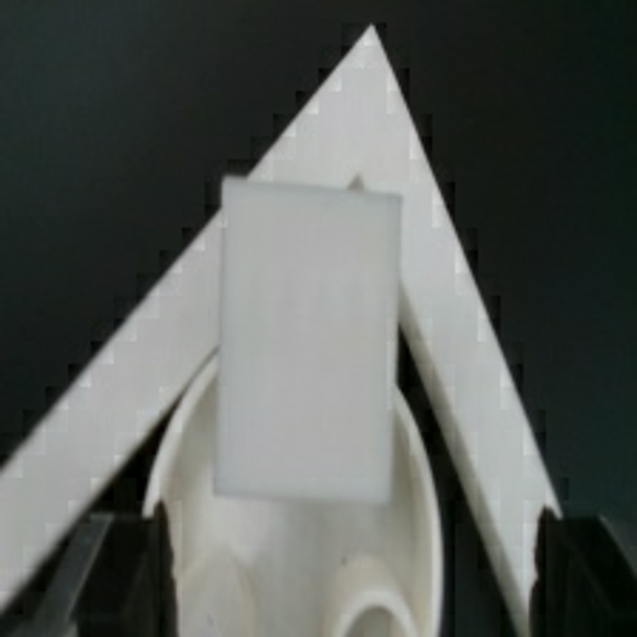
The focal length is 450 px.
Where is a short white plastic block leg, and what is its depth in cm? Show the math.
Position in the image: (311, 274)
Edge pixels: (224, 338), (394, 343)
Span in pixels = √((394 − 224)² + (343 − 338)²) = 170 px
Actual span ≈ 3.4 cm
Distance from the camera = focal length × actual span ÷ span in pixels = 450 × 3.4 ÷ 170 = 9.0 cm
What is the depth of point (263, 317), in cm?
8.8
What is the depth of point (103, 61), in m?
0.169
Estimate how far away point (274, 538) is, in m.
0.170
